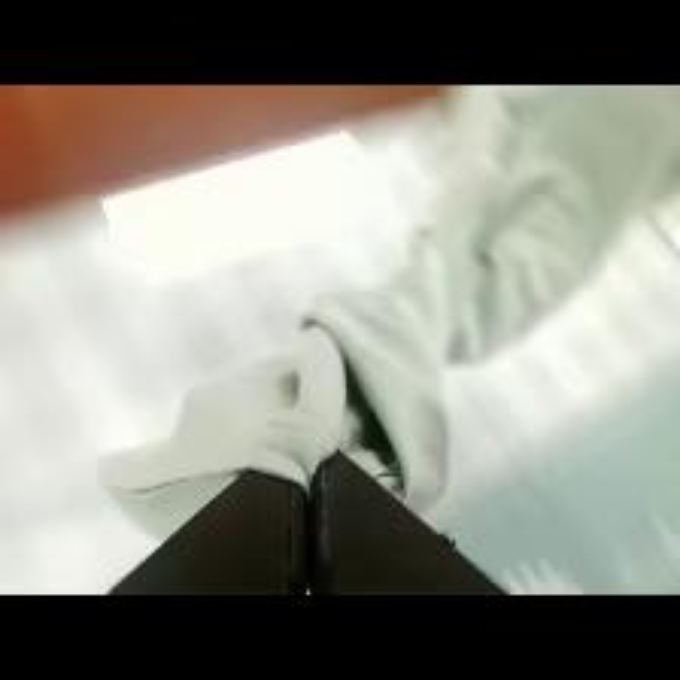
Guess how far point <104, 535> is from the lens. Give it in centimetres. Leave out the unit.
58.8
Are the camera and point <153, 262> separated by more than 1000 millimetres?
No
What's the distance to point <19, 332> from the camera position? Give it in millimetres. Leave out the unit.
650
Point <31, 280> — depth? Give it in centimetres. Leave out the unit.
68.1
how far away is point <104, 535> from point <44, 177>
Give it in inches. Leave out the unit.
14.9
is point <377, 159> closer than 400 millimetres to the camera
No
